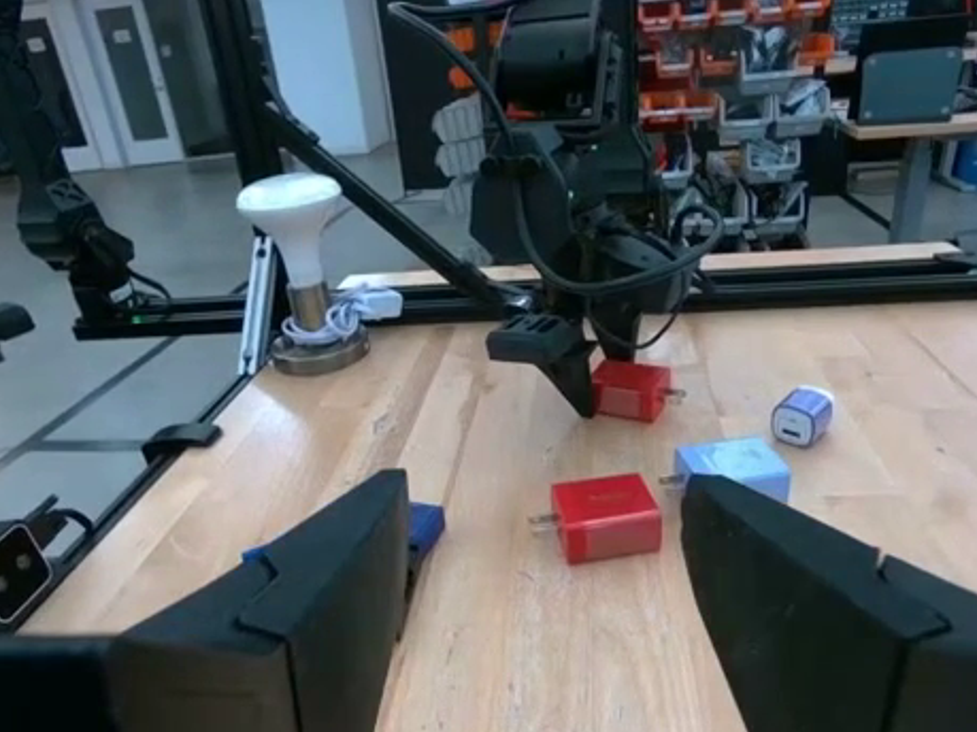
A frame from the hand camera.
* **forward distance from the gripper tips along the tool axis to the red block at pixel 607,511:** 24 centimetres
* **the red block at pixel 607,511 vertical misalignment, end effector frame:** 15 centimetres down
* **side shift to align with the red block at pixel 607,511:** 6 centimetres to the right
